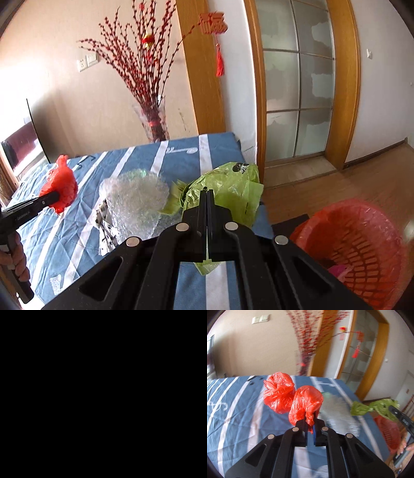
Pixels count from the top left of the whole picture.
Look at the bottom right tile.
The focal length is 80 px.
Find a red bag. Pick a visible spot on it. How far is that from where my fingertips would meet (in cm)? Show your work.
Where the fingertips would meet: at (309, 415), depth ≈ 13.1 cm
Red bag: at (306, 403), depth ≈ 10.9 cm
Forward = object depth - fingertip depth = 10.9 - 13.1 = -2.2 cm
Right of the fingertips ≈ -0.5 cm
Down from the fingertips ≈ -2.3 cm
Distance = √(forward² + right² + down²) = √((-2.2)² + (-0.5)² + (-2.3)²) = 3.2 cm
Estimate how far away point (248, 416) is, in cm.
19.7
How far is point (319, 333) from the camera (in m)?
0.387
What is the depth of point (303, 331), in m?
0.330
